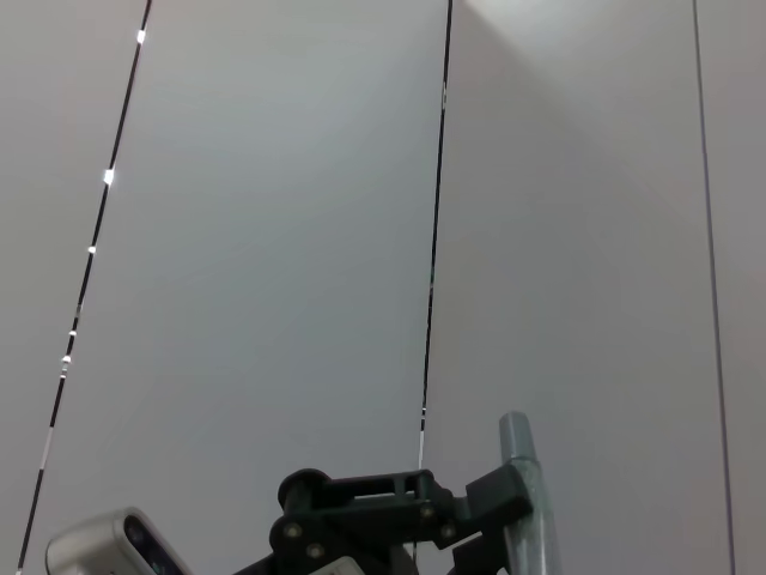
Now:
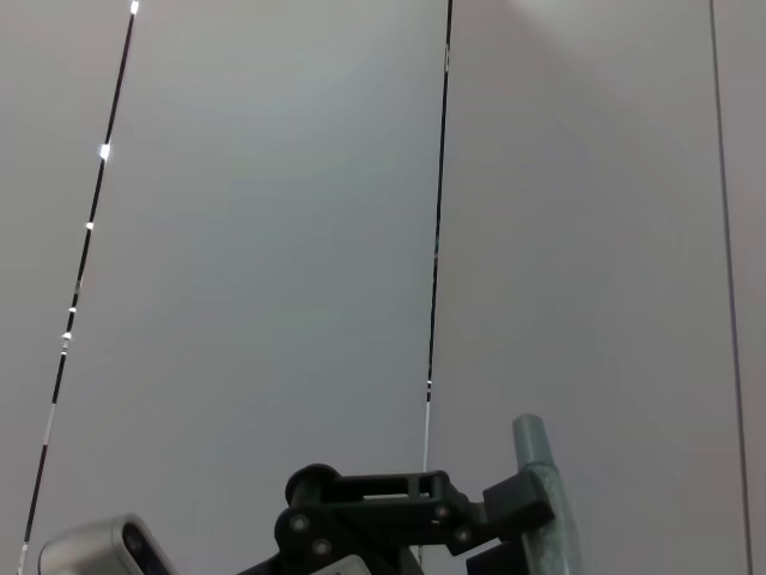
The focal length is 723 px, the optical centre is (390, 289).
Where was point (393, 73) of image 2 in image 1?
[391, 108]
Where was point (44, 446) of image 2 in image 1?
[41, 470]
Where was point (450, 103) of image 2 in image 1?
[446, 138]
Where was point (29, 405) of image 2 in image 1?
[26, 426]
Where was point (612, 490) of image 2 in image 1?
[596, 521]
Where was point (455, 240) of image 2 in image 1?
[449, 271]
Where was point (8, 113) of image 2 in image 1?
[17, 140]
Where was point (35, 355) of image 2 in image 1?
[34, 376]
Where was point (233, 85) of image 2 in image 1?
[236, 117]
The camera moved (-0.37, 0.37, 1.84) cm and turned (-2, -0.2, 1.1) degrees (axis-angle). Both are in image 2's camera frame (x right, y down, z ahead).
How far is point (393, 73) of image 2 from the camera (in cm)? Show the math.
Same point in image 1: (391, 108)
Lens distortion: small
Without the rotation = (391, 108) rotated by (2, 0.2, -1.1) degrees = (390, 81)
Parallax in y = 81 - 73 = 8 px, too small to triangulate
Depth by eye ~ 96.4 cm
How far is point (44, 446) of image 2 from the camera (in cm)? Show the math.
Same point in image 1: (41, 470)
Lens distortion: small
Without the rotation = (41, 470) rotated by (2, 0.2, -1.1) degrees = (50, 450)
Parallax in x = 50 - 44 = 6 px, too small to triangulate
Depth by eye ~ 68.0 cm
